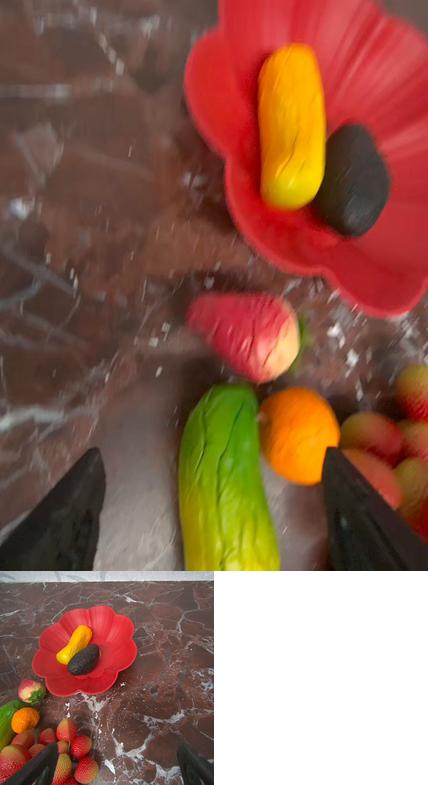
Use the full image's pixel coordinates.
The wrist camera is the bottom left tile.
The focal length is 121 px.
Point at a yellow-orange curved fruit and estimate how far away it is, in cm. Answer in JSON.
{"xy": [75, 644], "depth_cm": 30.7}
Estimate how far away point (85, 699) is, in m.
0.288
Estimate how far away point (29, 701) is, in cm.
26.8
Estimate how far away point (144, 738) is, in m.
0.240
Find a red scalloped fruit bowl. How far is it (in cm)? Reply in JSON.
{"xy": [112, 626], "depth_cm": 33.5}
